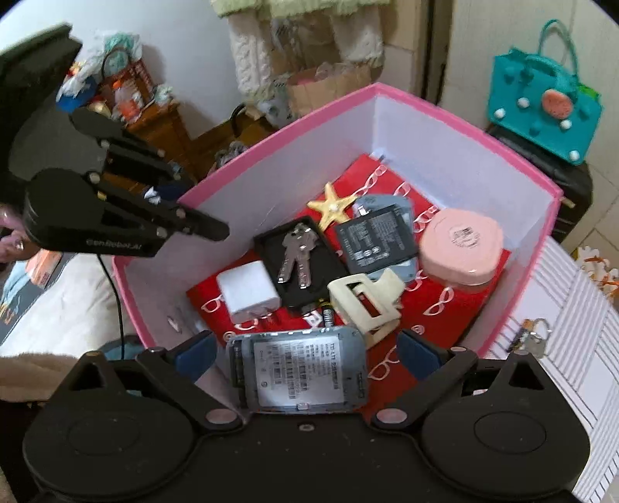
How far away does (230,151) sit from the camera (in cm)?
133.0

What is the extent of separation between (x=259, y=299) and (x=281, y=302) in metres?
0.019

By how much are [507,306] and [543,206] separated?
0.122 m

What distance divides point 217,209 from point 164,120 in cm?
94.0

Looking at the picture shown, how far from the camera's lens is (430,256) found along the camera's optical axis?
22.6 cm

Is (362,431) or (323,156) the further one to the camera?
(323,156)

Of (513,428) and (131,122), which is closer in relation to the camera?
(513,428)

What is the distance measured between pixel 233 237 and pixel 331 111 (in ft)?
0.482

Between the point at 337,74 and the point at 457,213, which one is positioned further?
the point at 337,74

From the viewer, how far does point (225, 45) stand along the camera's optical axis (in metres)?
1.083

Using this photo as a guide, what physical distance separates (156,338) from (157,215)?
7.5cm

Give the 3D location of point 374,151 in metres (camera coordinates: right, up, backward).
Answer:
(0.081, 0.138, -0.315)

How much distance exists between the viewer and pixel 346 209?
0.294m

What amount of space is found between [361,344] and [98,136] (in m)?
0.234

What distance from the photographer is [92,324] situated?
0.548m

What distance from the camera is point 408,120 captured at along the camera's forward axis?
0.815 feet

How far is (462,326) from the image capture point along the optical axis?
8.06 inches

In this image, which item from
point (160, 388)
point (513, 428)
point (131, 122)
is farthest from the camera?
point (131, 122)

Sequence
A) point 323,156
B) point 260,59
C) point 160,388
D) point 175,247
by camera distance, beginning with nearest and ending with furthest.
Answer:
point 160,388 < point 175,247 < point 323,156 < point 260,59

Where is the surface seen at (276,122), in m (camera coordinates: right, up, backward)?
(-0.136, 0.670, -1.206)

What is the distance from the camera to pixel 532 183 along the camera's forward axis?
18.0 centimetres

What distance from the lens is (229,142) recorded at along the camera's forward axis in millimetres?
1454

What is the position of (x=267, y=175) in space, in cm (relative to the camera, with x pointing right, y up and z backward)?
(-3.3, 7.9, -23.7)
